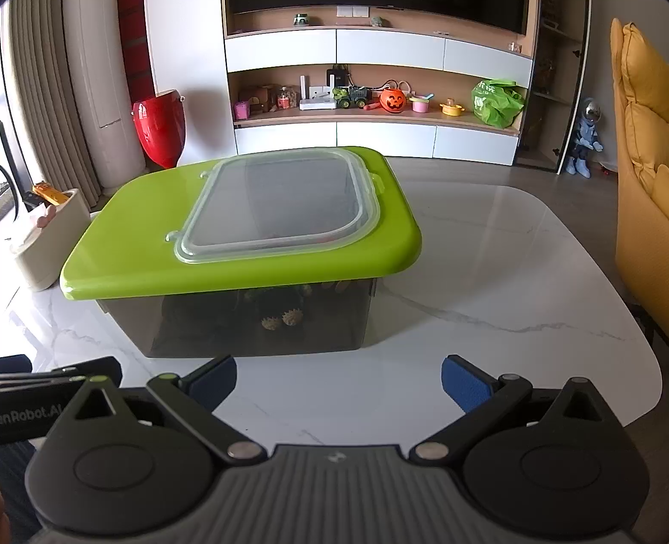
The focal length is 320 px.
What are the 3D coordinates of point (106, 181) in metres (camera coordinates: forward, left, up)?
(1.524, 1.379, 0.561)

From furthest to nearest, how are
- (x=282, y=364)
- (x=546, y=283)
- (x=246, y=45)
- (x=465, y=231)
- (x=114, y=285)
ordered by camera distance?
(x=246, y=45), (x=465, y=231), (x=546, y=283), (x=282, y=364), (x=114, y=285)

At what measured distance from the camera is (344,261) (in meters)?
0.225

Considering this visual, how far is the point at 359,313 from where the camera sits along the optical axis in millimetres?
302

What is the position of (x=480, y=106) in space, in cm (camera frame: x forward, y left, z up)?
(162.5, -88.4, 102.0)

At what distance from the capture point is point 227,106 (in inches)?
58.99

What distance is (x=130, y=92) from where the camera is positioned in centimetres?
139.7

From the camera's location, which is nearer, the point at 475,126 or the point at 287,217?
the point at 287,217

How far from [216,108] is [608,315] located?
5.996 ft

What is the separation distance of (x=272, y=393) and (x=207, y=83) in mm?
1682

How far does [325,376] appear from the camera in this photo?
1.039 feet

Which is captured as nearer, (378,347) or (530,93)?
(378,347)

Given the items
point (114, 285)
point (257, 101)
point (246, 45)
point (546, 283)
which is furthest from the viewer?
point (257, 101)

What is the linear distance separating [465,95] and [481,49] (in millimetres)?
390

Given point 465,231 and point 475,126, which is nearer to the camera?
point 465,231

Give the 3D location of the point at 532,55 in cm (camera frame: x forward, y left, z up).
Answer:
(128.2, -114.9, 129.1)

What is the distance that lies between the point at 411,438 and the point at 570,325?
27.9cm

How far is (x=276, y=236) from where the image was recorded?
23.7 centimetres

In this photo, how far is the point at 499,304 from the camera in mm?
389

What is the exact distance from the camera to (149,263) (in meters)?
0.238

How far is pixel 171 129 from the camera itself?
1290 mm

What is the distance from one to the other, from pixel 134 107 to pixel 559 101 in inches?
97.67

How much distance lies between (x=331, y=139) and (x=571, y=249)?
1.491 meters
